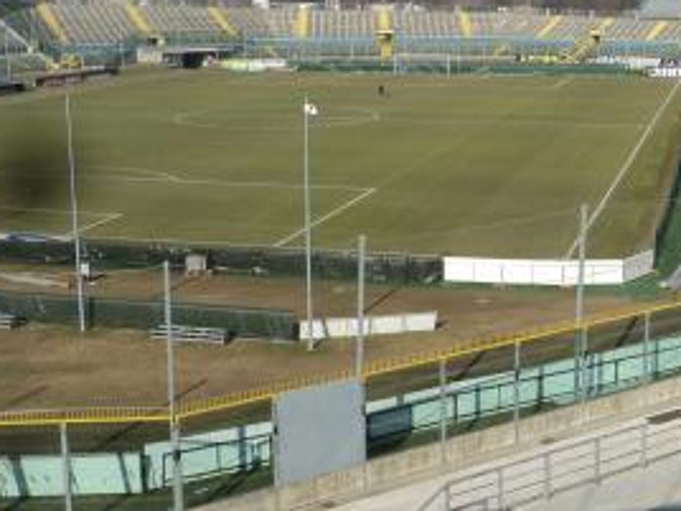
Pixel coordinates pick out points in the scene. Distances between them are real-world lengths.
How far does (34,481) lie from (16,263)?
18.7m

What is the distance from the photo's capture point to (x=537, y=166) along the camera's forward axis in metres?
52.4

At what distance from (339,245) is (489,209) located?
7137 millimetres

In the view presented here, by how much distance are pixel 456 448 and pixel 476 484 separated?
1511mm

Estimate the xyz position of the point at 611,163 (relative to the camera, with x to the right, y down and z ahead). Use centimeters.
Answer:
(1144, -387, 5262)

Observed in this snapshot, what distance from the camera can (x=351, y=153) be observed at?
5760 centimetres

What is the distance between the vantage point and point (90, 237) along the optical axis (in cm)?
4019

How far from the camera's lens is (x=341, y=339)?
92.2 ft

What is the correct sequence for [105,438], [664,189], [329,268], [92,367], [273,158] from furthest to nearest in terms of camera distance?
[273,158] → [664,189] → [329,268] → [92,367] → [105,438]

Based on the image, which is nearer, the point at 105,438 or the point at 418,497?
the point at 418,497

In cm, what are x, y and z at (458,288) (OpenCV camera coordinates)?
(303, 85, 3223)

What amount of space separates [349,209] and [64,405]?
20.9 meters

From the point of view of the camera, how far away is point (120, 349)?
2781cm

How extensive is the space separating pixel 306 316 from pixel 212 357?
324 cm

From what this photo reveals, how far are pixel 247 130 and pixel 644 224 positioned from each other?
31.6 metres

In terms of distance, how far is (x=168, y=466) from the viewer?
19.5 meters

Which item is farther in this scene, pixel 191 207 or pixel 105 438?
pixel 191 207

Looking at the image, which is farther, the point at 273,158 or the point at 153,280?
the point at 273,158

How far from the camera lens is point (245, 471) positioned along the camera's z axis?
19.9 meters

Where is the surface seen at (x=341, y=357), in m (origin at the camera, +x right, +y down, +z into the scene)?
(0.04, 2.15, 26.86)

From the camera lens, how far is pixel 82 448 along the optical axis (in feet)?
72.0

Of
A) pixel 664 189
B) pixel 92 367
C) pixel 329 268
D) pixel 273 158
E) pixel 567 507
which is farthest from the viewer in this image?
pixel 273 158

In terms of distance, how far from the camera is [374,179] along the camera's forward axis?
5028 centimetres
